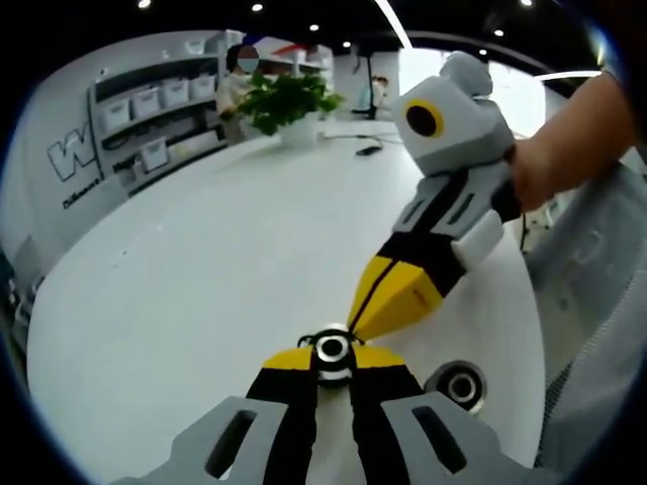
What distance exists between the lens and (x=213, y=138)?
204.1 centimetres

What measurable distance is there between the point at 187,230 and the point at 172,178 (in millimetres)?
621

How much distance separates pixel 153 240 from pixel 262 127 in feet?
1.744

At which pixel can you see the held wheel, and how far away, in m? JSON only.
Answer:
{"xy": [333, 347], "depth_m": 0.123}

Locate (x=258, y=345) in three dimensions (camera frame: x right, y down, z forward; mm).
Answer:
(-53, 72, 144)

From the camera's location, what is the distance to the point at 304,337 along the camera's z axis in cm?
13.3

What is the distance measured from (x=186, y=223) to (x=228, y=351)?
27.6 centimetres

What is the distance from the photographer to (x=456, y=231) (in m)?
0.093

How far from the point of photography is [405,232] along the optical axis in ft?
0.419

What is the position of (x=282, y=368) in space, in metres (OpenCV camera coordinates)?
(-0.019, 0.050, 0.078)

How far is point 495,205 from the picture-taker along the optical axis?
8.5 cm

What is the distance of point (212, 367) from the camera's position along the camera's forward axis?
0.414ft

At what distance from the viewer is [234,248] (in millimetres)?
244

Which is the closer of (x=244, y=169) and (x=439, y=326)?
(x=439, y=326)

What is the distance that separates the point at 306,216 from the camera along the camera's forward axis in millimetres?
288

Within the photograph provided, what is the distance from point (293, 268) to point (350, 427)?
0.152 m

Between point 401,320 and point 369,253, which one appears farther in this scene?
point 369,253

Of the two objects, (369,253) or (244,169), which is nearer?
(369,253)
